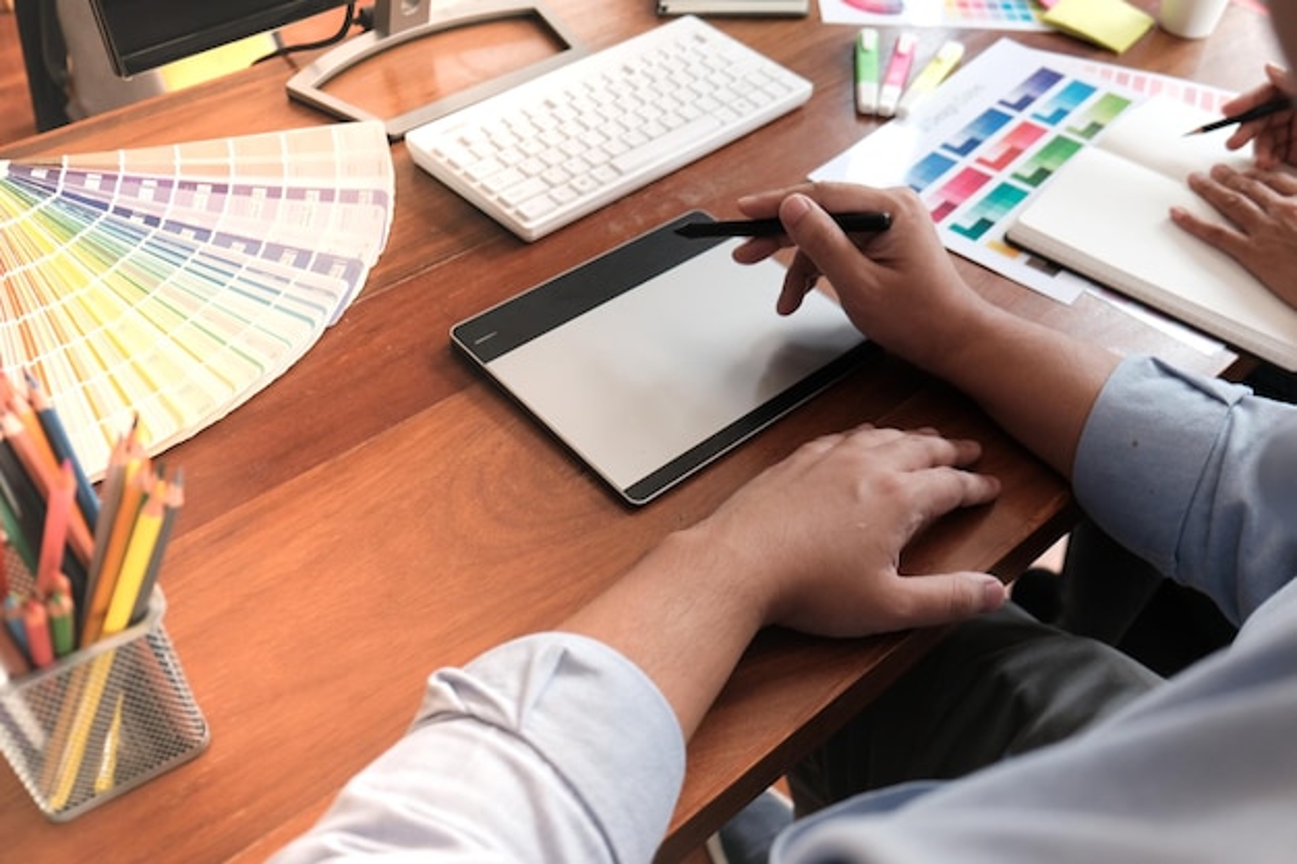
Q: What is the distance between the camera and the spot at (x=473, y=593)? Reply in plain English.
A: The depth is 0.952 m.
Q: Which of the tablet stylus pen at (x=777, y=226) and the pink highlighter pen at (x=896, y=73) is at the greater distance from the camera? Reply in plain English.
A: The pink highlighter pen.
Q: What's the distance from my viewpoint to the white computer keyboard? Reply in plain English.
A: About 1.200 m from the camera.
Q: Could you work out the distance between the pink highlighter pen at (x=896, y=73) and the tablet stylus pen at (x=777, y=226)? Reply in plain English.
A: I get 0.245 m.
